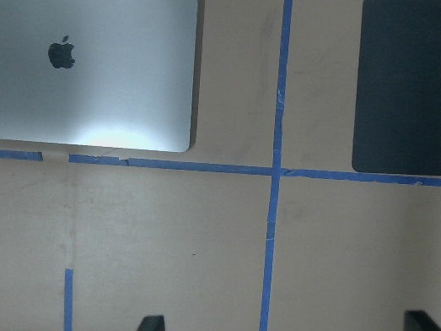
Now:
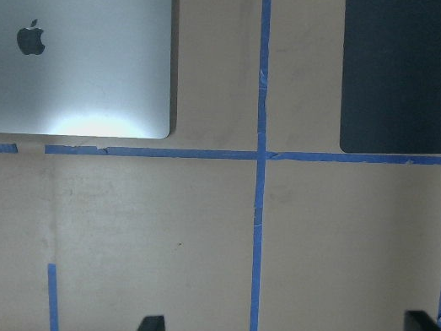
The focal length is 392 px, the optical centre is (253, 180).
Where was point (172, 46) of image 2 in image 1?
[195, 65]
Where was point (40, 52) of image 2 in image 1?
[70, 66]
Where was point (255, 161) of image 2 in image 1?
[269, 177]
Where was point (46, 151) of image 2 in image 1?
[70, 160]
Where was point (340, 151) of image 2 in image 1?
[352, 170]
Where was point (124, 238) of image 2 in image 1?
[140, 247]
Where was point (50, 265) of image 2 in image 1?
[67, 270]
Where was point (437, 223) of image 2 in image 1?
out of view
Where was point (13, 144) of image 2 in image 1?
[39, 153]
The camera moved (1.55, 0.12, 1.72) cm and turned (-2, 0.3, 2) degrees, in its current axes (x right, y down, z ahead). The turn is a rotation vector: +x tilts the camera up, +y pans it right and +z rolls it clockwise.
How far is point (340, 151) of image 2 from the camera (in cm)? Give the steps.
In image 1: (352, 170)
Lens distortion: small
With the camera's turn undone = (352, 170) rotated by (2, -0.3, -2) degrees = (349, 153)
Disparity in x = 349 − 340 = 9 px, too small to triangulate
Depth by eye ≈ 46.3 cm
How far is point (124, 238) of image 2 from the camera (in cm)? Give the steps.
In image 1: (140, 247)
Lens distortion: small
With the camera's turn undone = (140, 247) rotated by (2, -0.3, -2) degrees = (141, 237)
Disparity in x = 141 − 124 = 17 px
Pixels from centre = 141 − 253 = -112 px
Depth = (focal length × move right − pixels from centre × move ahead) / disparity = (392 × 1.55 − (-112) × 1.72) / 17 = (607.6 − (-192.64)) / 17 = 800.24 / 17 = 47.1 cm
